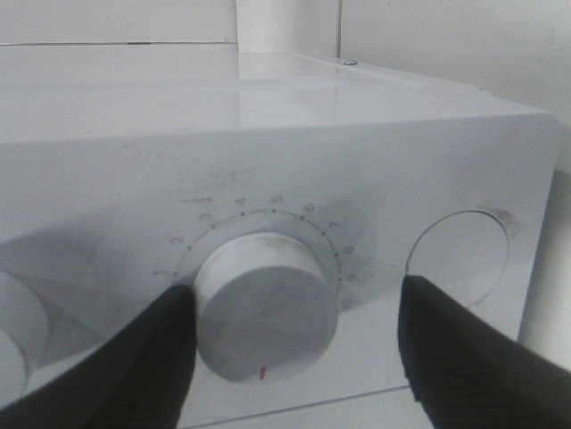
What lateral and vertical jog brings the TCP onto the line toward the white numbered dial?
Left: 0.6 centimeters and up: 0.9 centimeters.
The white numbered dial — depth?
10.9 centimeters.
